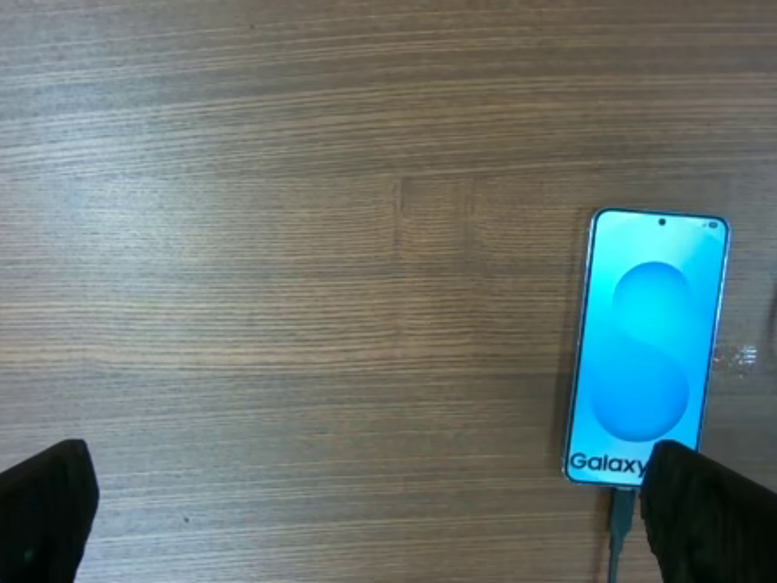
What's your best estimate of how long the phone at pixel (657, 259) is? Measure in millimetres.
Around 143 millimetres, longest side.
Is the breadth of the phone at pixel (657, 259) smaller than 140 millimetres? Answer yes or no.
Yes.
